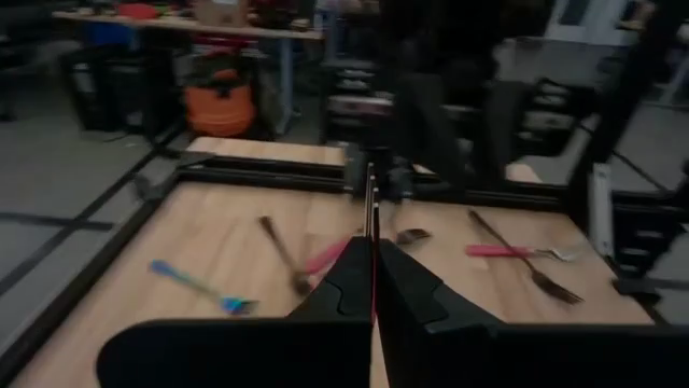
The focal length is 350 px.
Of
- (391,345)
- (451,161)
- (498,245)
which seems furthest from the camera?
(498,245)

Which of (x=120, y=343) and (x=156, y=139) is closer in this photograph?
(x=120, y=343)

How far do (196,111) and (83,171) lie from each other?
2.601 feet

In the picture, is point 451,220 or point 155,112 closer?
point 451,220

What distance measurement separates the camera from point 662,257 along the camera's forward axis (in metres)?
0.67

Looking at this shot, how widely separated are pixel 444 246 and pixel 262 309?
0.29 meters

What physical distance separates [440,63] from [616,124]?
473 millimetres

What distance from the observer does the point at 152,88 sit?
8.134 feet

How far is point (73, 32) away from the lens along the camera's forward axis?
313.1 cm

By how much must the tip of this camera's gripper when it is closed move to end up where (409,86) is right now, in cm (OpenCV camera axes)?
(2.9, -8.7, 10.6)

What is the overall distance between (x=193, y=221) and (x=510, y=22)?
1.643ft

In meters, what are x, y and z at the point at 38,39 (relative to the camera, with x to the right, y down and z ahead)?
(-2.704, -1.383, 3.029)

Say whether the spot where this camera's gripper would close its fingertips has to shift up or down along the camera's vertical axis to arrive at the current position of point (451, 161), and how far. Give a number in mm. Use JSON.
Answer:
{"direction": "up", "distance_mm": 39}

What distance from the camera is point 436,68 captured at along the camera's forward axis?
0.24 meters

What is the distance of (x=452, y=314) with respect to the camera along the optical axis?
0.204 feet

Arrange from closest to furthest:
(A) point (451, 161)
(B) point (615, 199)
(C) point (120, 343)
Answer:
(C) point (120, 343) → (A) point (451, 161) → (B) point (615, 199)

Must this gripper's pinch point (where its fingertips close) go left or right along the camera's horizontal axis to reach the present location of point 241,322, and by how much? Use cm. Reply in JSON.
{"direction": "left", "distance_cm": 2.1}

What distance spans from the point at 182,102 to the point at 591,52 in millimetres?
4959

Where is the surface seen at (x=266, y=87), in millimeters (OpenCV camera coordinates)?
(-713, -970, 3090)

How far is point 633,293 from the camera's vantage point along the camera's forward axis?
484mm

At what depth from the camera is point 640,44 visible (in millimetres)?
486

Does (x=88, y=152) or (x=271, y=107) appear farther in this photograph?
(x=271, y=107)

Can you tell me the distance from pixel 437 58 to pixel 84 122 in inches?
124.07

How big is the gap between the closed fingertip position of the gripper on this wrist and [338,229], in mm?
453

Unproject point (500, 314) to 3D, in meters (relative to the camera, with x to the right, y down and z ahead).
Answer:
(0.197, 0.150, 0.445)

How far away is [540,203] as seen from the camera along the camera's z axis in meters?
0.65

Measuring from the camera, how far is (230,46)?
9.229 ft
